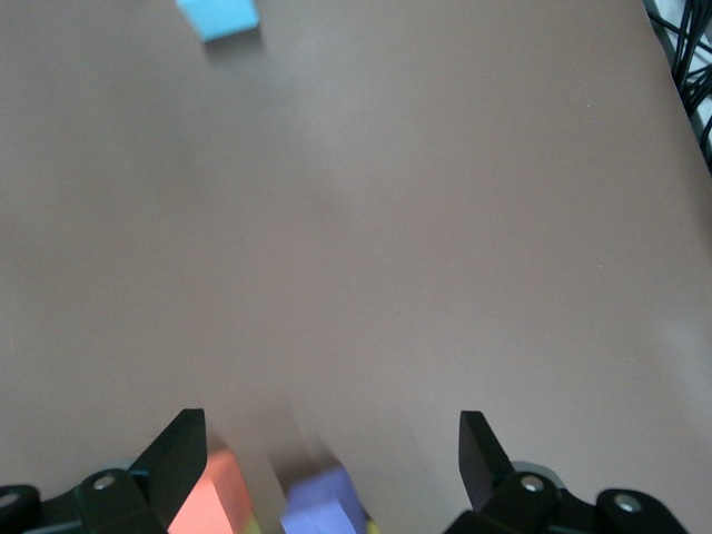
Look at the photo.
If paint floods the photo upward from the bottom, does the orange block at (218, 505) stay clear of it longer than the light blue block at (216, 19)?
No.
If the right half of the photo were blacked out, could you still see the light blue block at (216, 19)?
Yes.
